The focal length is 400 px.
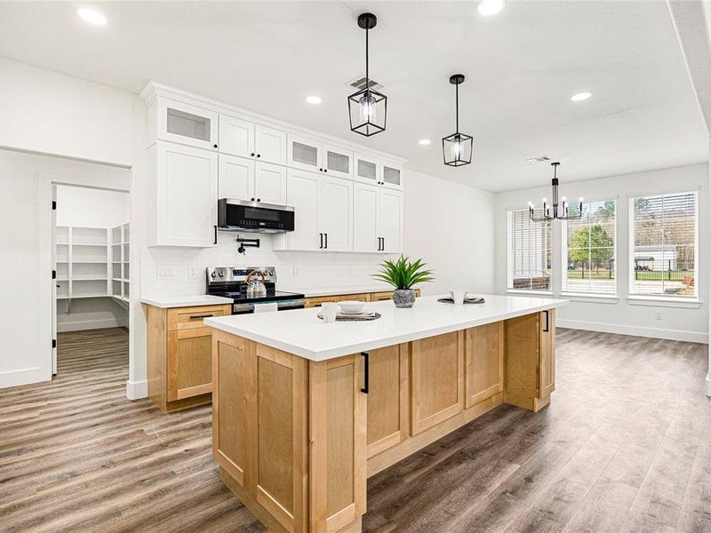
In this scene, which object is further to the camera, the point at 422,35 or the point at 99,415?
the point at 99,415

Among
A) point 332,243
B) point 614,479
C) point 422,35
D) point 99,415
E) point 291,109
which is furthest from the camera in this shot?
point 332,243

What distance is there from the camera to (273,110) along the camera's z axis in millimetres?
3972

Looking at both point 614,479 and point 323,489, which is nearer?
point 323,489

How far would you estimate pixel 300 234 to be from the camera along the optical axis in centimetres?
455

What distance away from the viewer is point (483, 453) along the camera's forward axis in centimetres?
254

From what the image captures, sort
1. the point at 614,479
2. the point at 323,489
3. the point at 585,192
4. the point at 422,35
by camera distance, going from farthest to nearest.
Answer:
the point at 585,192, the point at 422,35, the point at 614,479, the point at 323,489

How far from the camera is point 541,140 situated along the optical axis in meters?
4.84

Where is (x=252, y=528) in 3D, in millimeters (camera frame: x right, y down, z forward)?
(-473, 1209, 1845)

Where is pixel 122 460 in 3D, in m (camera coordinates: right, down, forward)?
(-1.44, 1.20, 2.48)

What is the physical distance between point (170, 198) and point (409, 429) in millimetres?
2778

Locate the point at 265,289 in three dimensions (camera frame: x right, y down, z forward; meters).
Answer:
(-0.92, 0.23, 4.07)

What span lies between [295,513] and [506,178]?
6.60m

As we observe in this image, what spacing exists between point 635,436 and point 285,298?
3.00 m

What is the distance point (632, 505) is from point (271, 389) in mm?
1891

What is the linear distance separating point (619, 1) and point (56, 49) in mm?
3728

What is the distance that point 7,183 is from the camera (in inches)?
160

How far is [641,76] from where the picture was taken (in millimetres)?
3162

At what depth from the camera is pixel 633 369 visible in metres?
4.45

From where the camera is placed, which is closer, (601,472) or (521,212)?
(601,472)

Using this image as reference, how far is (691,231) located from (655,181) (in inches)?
36.8

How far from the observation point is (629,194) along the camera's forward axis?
6.58 metres

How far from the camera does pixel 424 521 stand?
189 centimetres
